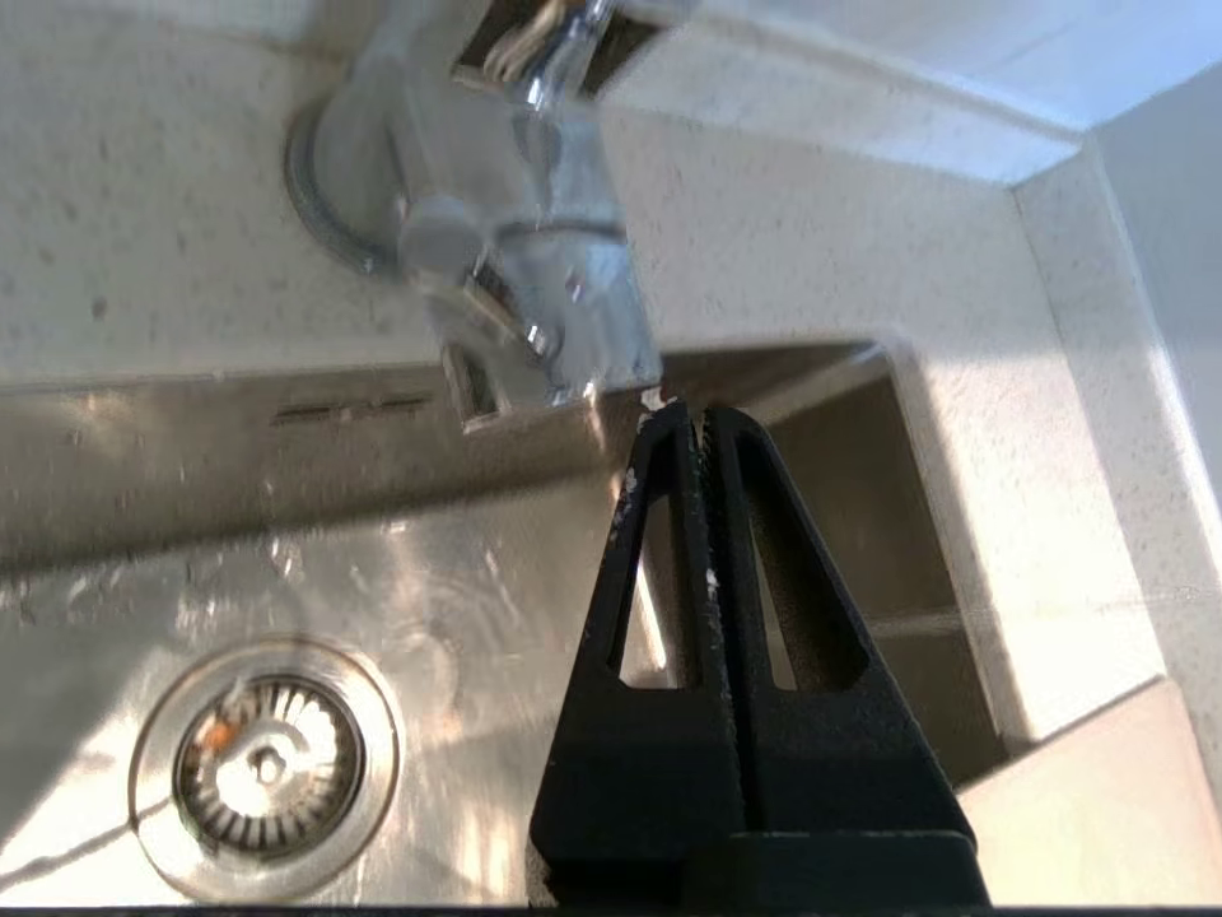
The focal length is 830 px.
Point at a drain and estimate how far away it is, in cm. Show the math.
Position in the image: (266, 755)
Endpoints: (133, 769), (397, 769)
Size in the image = 397 - 133 = 264 px
Real size ≈ 11.8 cm
Distance = focal length · real size / size in the image = 830 · 11.8 / 264 = 37.1 cm
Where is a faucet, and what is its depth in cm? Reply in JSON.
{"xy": [448, 176], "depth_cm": 17.8}
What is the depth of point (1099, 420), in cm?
49.7
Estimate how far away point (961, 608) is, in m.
0.397
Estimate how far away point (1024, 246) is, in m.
0.506
